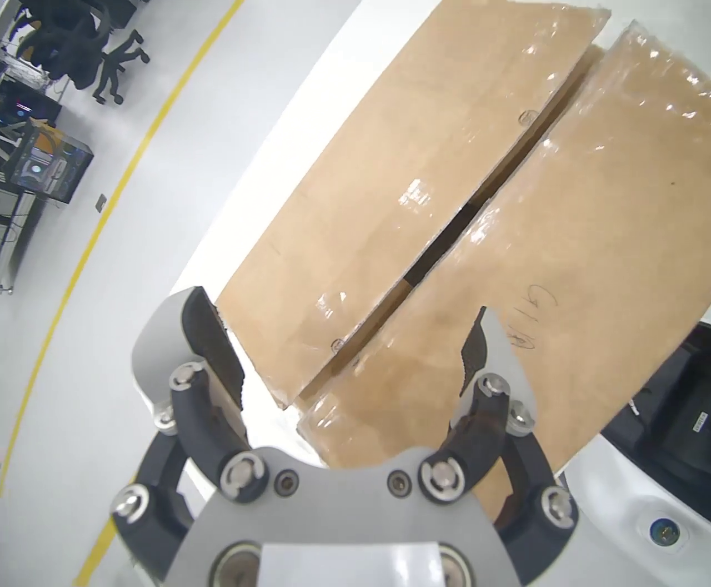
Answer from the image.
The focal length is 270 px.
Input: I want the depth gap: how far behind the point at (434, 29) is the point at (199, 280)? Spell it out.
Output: Seventeen centimetres
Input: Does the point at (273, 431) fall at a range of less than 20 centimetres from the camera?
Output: No
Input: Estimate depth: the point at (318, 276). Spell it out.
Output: Twenty centimetres
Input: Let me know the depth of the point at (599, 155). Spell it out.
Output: Fourteen centimetres
